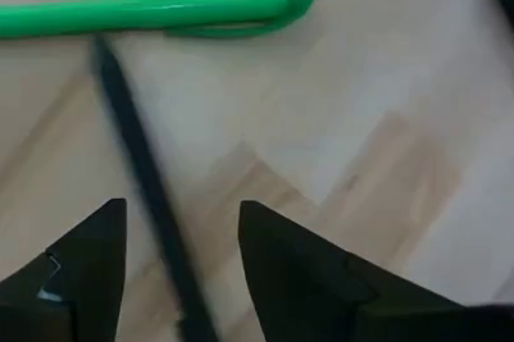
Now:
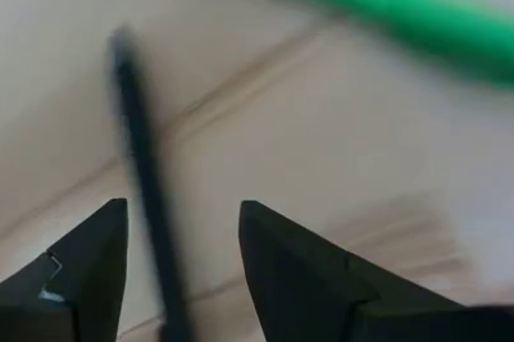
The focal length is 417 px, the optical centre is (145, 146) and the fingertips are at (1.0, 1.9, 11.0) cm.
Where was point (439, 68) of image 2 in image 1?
[213, 43]
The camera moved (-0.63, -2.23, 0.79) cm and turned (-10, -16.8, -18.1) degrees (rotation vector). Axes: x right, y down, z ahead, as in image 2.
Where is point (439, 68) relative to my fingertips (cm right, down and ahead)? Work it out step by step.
Match in image 1: (213, 43)
Lens distortion: small
Corrected for the turn = (213, 43) rotated by (10, 16.8, 18.1) degrees = (404, -2)
Shift in y = -2 - 68 = -70 px
Pixels from centre = -2 - 146 = -148 px
Depth = (focal length * move down - pixels from centre * move ahead) / shift = (417 * (-2.23) - (-148) * 0.79) / (-70) = (-929.91 - (-116.92)) / (-70) = -812.99 / (-70) = 11.6 cm
Right of the camera = (x - centre x) * depth / focal length = (439 - 145) * 11.6 / 417 = 8.2 cm
Down from the camera = (y - centre y) * depth / focal length = (68 - 146) * 11.6 / 417 = -2.2 cm
Offset = (right, down, depth) - fingertips = (8.2, -2.2, 11.6) - (1.0, 1.9, 11.0) = (7.2, -4.1, 0.6) cm
Is that point where the fingertips would close? no
